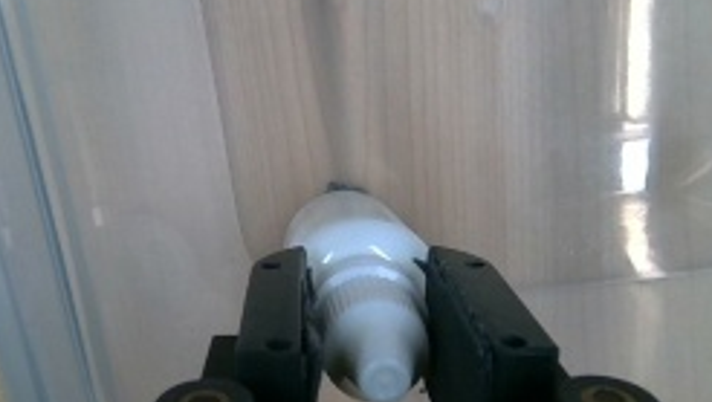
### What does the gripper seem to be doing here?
Gripping a small white bottle

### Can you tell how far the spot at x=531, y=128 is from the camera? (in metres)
about 0.161 metres

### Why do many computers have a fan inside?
A fan moves air through the computer to keep its parts from overheating.

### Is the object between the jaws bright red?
No, it is white.

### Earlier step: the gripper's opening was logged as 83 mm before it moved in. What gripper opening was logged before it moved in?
83 mm

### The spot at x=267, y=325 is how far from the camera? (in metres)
about 0.078 metres

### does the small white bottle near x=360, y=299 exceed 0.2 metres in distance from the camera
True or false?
false

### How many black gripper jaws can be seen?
There are two black gripper jaws.

